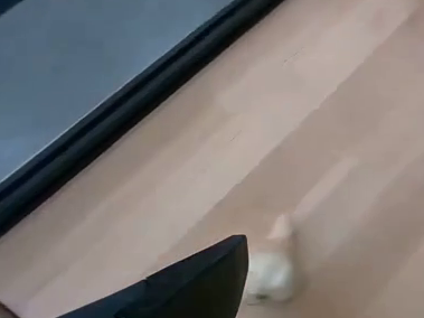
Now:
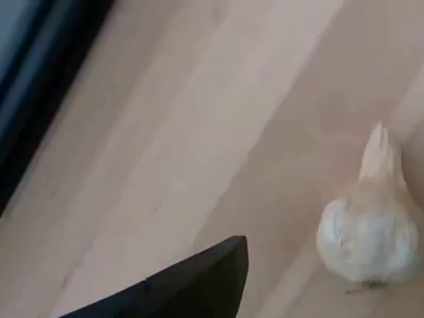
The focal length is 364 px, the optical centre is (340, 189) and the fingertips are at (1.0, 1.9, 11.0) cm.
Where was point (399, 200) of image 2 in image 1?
[286, 252]
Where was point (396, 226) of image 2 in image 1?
[281, 265]
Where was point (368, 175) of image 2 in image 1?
[273, 239]
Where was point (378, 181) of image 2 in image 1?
[278, 242]
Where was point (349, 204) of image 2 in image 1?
[259, 248]
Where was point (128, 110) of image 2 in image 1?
[129, 181]
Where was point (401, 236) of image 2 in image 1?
[283, 271]
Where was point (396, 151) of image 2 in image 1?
[291, 230]
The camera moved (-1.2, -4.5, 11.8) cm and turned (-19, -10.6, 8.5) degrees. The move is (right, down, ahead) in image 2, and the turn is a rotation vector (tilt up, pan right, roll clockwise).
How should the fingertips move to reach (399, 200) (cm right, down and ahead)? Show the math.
In image 1: (286, 252)
Lens distortion: small
Without the rotation = (286, 252) rotated by (19, 10.6, -8.5) degrees = (355, 132)
Parallax in y = 132 - 200 = -68 px
Pixels from centre = 132 - 189 = -57 px
Depth = (focal length * move down - pixels from centre * move ahead) / parallax = (364 * (-4.5) - (-57) * 11.8) / (-68) = (-1638 - (-672.6)) / (-68) = -965.4 / (-68) = 14.2 cm
Right of the camera = (x - centre x) * depth / focal length = (399 - 340) * 14.2 / 364 = 2.3 cm
Down from the camera = (y - centre y) * depth / focal length = (200 - 189) * 14.2 / 364 = 0.4 cm
From the fingertips = (right, down, depth) - fingertips = (2.3, 0.4, 14.2) - (1.0, 1.9, 11.0) = (1.3, -1.5, 3.2) cm
Between the fingers? no
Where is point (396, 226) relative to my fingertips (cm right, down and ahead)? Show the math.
In image 1: (281, 265)
Lens distortion: small
Without the rotation = (281, 265) rotated by (19, 10.6, -8.5) degrees = (352, 146)
Parallax in y = 146 - 226 = -80 px
Pixels from centre = 146 - 189 = -43 px
Depth = (focal length * move down - pixels from centre * move ahead) / parallax = (364 * (-4.5) - (-43) * 11.8) / (-80) = (-1638 - (-507.4)) / (-80) = -1130.6 / (-80) = 14.1 cm
Right of the camera = (x - centre x) * depth / focal length = (396 - 340) * 14.1 / 364 = 2.2 cm
Down from the camera = (y - centre y) * depth / focal length = (226 - 189) * 14.1 / 364 = 1.4 cm
From the fingertips = (right, down, depth) - fingertips = (2.2, 1.4, 14.1) - (1.0, 1.9, 11.0) = (1.2, -0.5, 3.1) cm
Between the fingers? no
